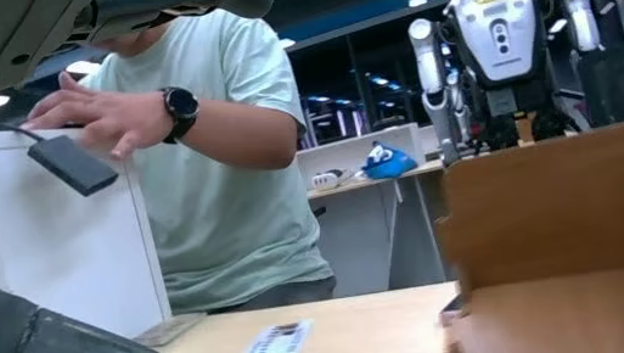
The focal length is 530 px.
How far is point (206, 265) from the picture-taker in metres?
0.967

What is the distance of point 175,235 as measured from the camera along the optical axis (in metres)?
0.977

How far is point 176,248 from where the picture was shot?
97.5 centimetres

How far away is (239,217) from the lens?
97.3 centimetres

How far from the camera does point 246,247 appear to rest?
0.972m

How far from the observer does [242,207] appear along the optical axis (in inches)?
38.37

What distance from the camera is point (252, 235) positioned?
97.6 cm

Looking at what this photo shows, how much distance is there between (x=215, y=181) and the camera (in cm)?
96.7
